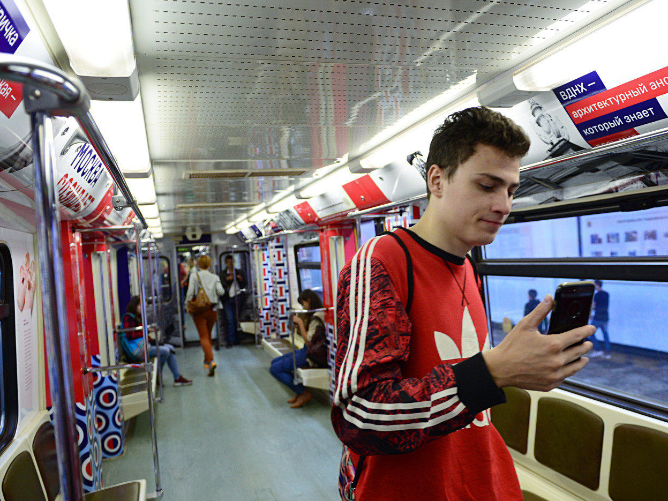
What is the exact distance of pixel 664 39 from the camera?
1.66m

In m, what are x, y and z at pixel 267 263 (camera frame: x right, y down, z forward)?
(-1.49, 0.30, 10.87)

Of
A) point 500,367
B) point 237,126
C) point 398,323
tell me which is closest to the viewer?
point 500,367

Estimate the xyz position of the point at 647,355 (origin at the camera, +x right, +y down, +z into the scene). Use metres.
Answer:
(6.03, 2.02, 9.07)

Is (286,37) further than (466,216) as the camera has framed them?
Yes

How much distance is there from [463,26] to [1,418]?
3.19m

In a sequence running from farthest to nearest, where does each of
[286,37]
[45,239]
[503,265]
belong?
1. [503,265]
2. [286,37]
3. [45,239]

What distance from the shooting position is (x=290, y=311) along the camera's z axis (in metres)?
6.33

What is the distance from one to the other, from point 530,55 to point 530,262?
5.48ft

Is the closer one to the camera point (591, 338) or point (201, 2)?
point (201, 2)

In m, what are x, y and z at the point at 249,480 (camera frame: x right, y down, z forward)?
(-0.72, 1.97, 4.18)

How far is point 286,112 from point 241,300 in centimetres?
982

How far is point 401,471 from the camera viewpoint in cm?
101

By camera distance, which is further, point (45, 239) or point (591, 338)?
point (591, 338)

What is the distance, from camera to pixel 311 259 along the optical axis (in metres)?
8.87

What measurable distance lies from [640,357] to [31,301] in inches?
390

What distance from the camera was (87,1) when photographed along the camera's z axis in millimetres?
1280

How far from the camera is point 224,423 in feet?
18.7

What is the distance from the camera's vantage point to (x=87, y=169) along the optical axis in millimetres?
3046

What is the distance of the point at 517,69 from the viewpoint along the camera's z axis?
6.99ft

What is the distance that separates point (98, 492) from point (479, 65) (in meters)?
3.34

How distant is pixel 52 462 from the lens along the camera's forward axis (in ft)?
9.63

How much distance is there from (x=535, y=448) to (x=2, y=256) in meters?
3.47
